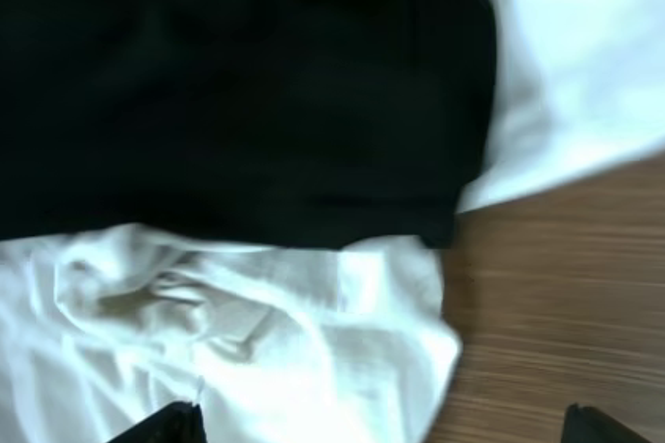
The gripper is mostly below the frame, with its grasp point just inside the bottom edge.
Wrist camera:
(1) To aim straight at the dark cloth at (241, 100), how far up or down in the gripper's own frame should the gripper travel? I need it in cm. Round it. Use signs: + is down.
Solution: -4
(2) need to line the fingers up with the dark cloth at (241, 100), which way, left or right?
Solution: left
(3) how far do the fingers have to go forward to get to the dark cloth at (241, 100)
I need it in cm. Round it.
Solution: 12
